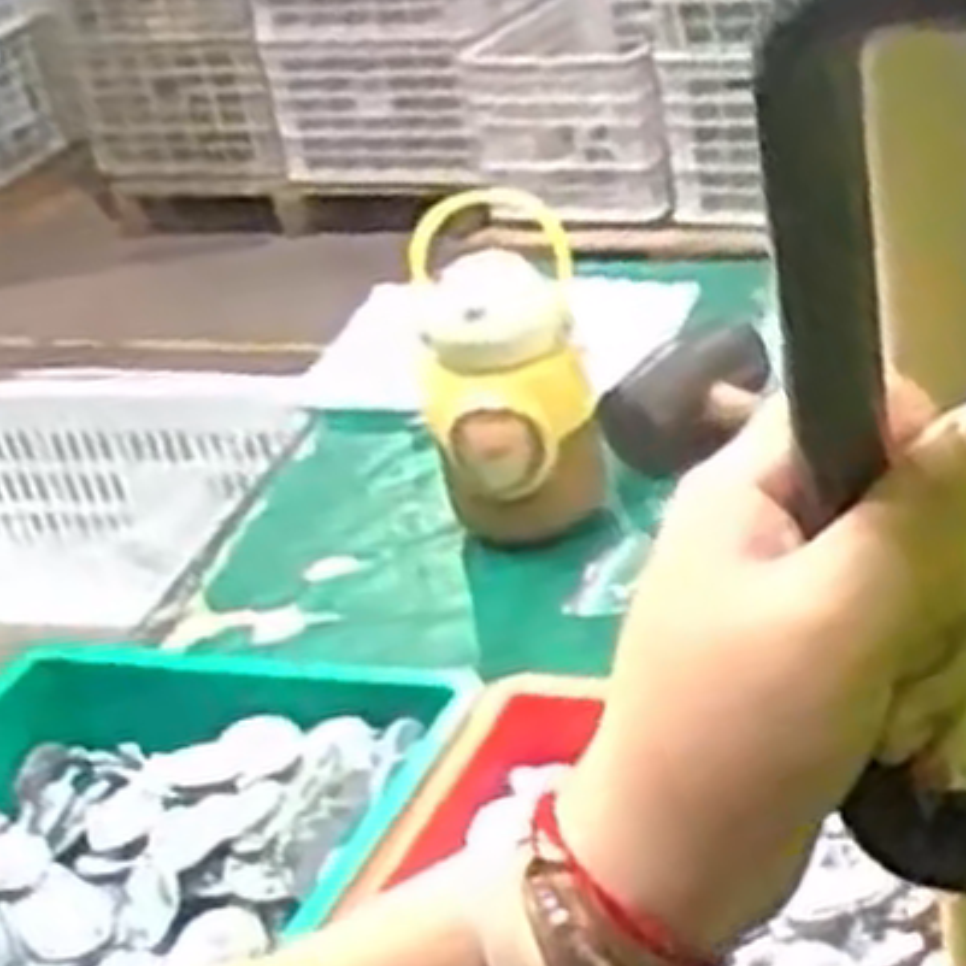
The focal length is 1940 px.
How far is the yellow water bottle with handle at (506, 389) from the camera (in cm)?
117.1
